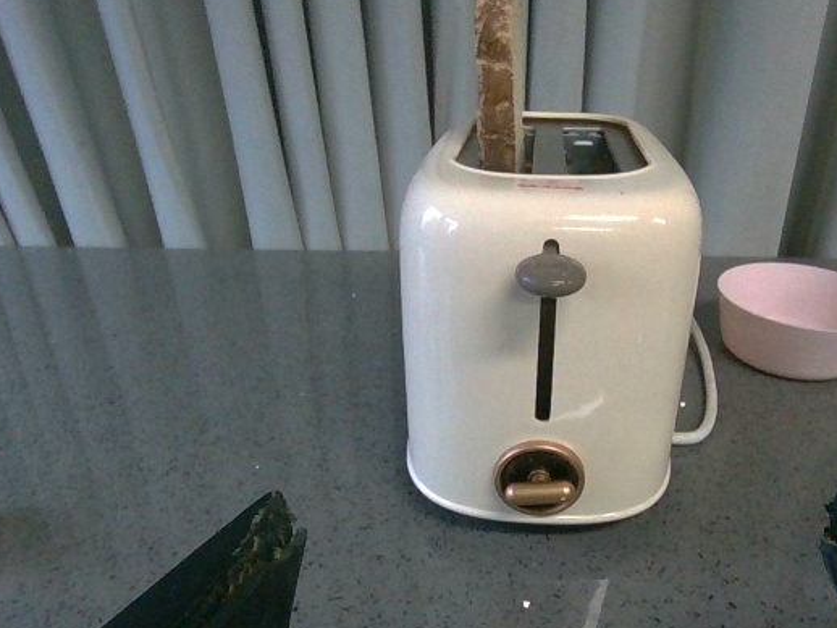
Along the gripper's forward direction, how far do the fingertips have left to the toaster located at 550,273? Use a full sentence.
The toaster located at 550,273 lies ahead of the gripper tips, along the gripper axis, by 4.8in.
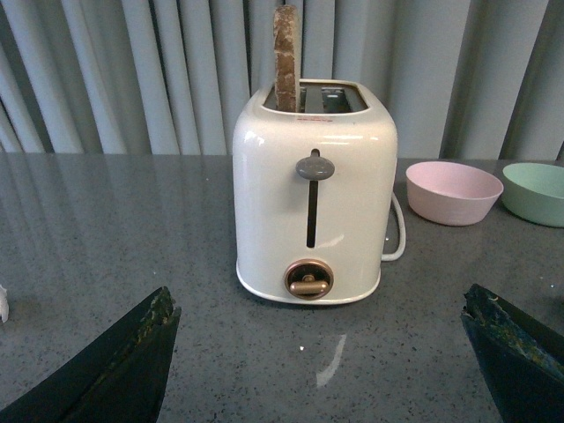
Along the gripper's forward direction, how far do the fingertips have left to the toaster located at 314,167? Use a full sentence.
The toaster located at 314,167 lies ahead of the gripper tips, along the gripper axis, by 4.8in.
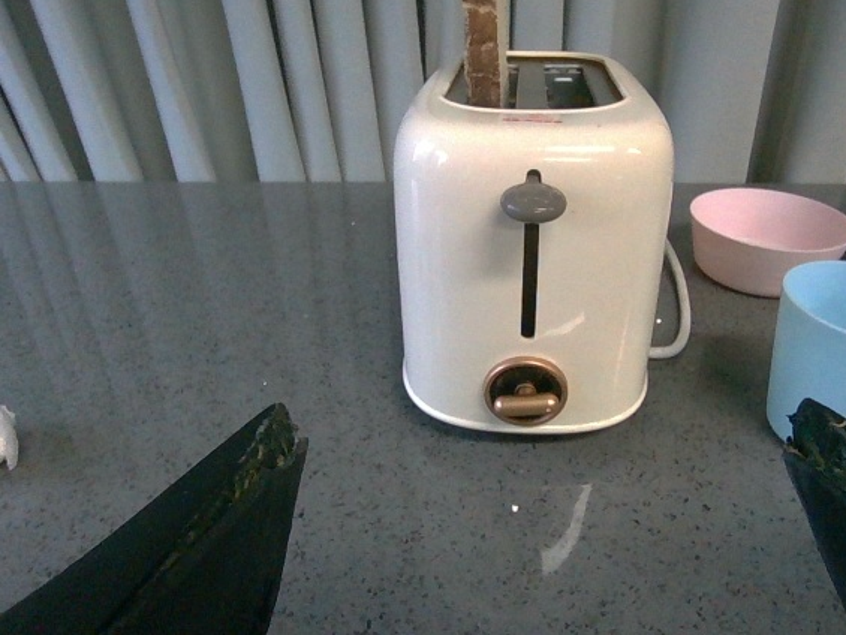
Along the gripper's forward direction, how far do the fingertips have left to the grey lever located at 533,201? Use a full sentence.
The grey lever located at 533,201 lies ahead of the gripper tips, along the gripper axis, by 4.8in.
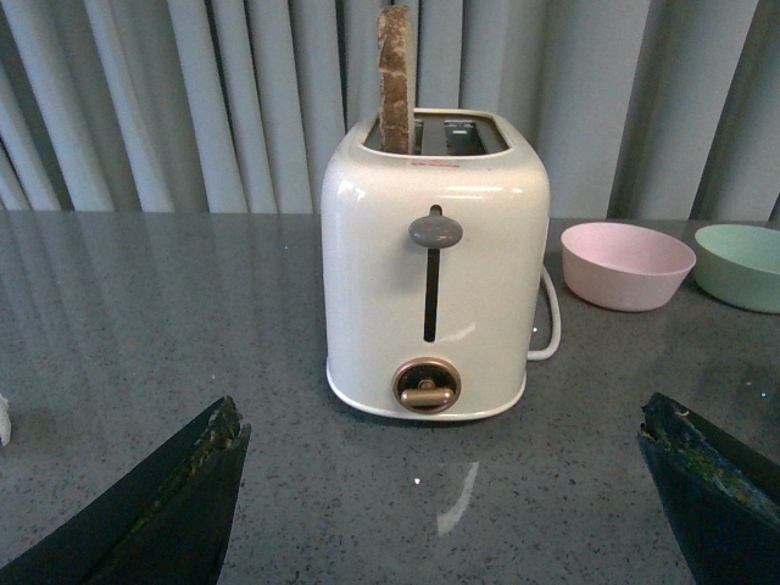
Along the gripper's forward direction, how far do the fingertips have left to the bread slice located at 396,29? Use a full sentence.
The bread slice located at 396,29 lies ahead of the gripper tips, along the gripper axis, by 9.5in.
